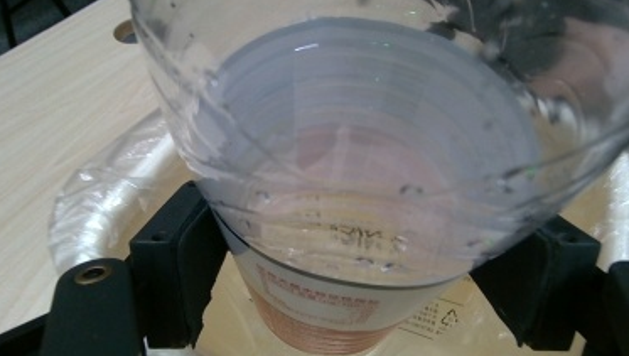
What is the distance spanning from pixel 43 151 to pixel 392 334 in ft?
1.058

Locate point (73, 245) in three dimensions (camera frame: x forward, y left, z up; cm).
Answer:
(11.0, 7.4, -2.1)

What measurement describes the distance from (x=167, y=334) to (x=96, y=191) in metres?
0.069

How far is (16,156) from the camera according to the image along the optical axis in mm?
312

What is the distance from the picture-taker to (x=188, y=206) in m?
0.082

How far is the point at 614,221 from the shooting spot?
128mm

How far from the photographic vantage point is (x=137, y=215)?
125mm

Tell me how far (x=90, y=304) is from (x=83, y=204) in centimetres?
7.3

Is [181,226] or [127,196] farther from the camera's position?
[127,196]

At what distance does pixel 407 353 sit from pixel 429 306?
1.29 inches

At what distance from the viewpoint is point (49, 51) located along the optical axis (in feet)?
1.276

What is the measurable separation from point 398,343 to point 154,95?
0.306 meters

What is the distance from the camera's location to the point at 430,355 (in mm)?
221

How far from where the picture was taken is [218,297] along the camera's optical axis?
0.772 feet

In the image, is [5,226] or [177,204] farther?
[5,226]

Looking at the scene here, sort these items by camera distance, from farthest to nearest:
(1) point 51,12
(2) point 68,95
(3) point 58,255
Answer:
(1) point 51,12
(2) point 68,95
(3) point 58,255

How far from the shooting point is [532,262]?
0.249 ft

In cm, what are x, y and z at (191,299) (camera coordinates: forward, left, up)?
(7.5, 2.5, -2.5)

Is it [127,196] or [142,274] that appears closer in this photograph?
[142,274]

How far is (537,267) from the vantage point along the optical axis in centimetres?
7.4

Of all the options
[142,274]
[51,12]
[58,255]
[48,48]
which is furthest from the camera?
[51,12]

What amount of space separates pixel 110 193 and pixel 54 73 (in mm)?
337

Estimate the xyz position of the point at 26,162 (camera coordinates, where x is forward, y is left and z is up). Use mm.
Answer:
(308, 246, 13)
